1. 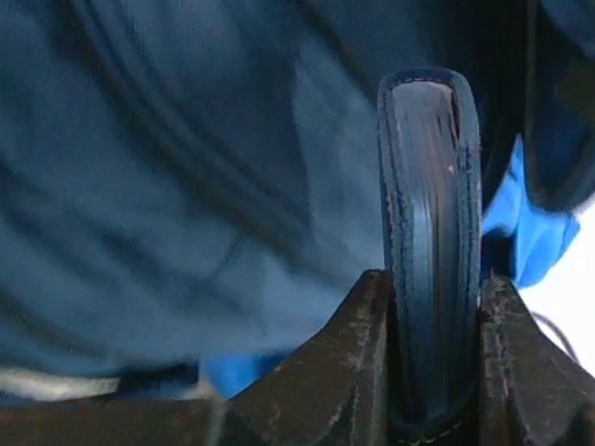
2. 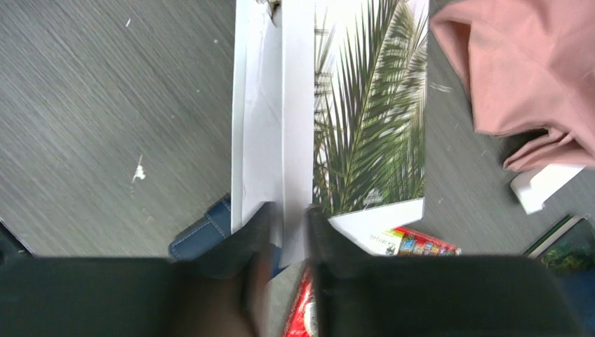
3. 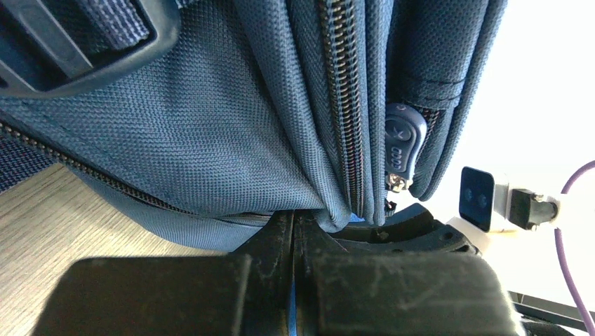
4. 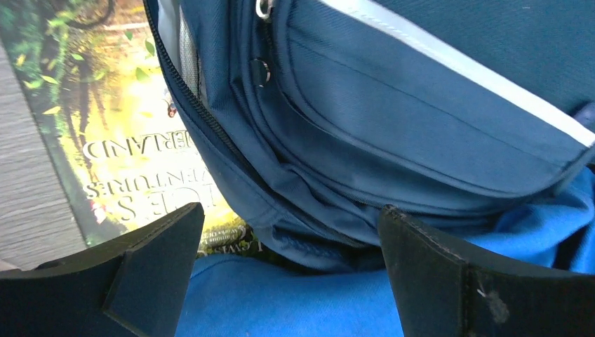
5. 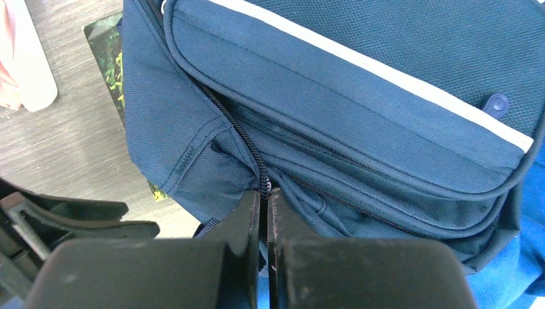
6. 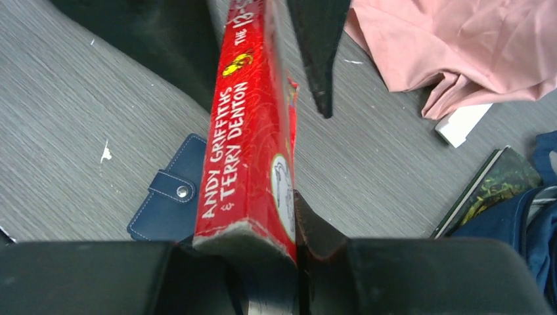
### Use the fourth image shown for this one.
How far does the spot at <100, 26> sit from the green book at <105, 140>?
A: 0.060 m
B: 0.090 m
A

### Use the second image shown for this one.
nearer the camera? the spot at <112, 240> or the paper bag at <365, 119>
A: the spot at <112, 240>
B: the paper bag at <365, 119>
B

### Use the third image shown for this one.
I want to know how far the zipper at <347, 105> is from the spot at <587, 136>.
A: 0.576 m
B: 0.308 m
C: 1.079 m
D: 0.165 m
A

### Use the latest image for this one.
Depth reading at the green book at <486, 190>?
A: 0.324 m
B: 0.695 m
A

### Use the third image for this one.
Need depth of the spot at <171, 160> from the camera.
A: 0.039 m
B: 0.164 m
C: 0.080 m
C

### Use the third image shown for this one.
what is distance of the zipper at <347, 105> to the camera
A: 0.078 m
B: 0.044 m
A

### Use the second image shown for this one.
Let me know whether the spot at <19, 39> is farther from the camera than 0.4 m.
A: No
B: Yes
A

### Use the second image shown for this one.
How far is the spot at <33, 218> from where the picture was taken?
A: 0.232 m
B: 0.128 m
A

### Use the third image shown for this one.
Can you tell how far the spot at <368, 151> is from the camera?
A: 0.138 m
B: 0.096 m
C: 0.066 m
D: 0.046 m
B

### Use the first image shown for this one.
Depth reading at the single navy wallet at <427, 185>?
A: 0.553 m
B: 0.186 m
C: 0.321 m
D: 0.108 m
D

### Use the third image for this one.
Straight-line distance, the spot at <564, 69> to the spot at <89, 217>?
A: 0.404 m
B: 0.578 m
B

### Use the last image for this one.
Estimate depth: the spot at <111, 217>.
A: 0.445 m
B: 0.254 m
B

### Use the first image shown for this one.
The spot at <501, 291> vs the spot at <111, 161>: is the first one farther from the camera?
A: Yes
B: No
B

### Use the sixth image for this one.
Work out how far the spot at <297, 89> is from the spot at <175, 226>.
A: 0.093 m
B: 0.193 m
B

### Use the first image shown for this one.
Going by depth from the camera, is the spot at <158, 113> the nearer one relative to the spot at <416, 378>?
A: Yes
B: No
B

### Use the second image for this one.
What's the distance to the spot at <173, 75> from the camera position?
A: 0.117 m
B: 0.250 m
B

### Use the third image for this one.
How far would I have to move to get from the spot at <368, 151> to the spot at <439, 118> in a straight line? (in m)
0.024 m

